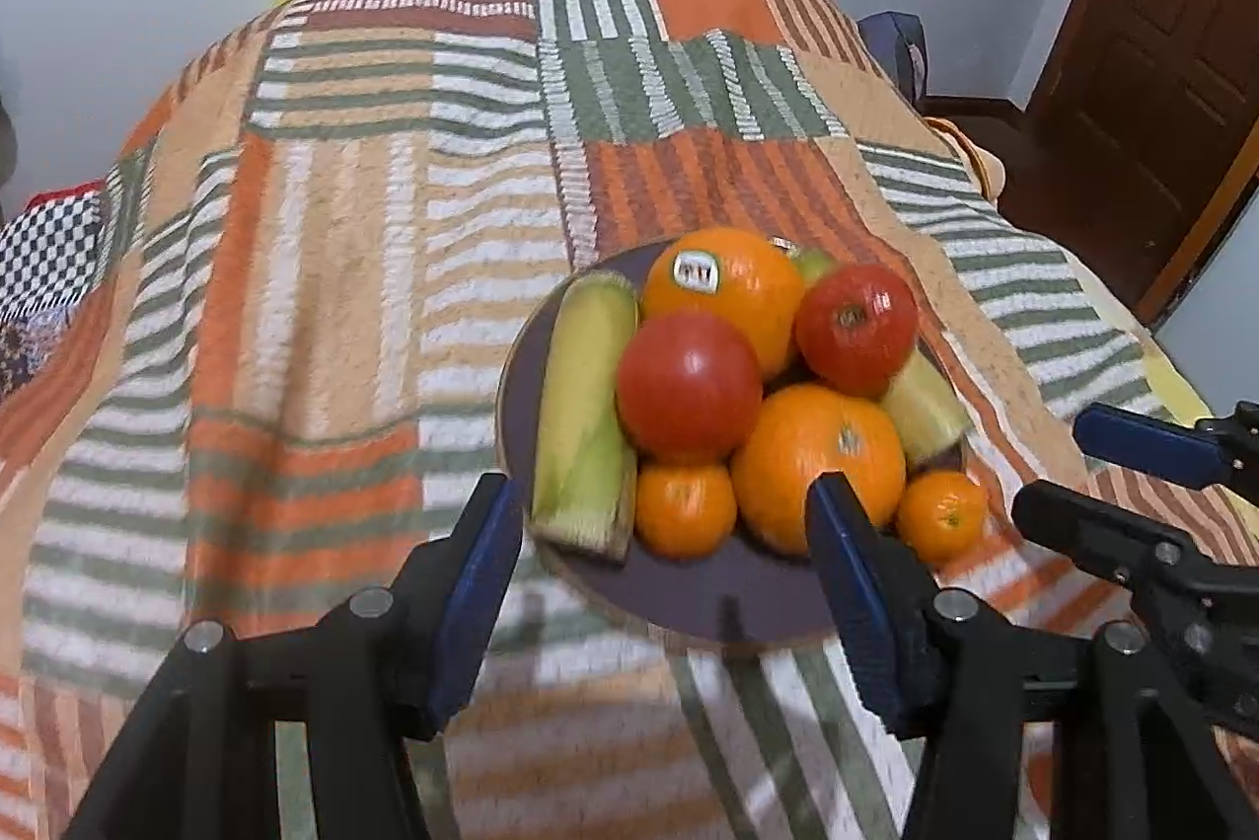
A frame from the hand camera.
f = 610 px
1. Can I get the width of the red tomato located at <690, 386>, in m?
0.047 meters
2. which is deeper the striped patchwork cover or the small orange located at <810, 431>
the striped patchwork cover
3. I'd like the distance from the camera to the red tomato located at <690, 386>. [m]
0.186 meters
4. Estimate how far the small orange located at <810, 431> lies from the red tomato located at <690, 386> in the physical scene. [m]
0.047 meters
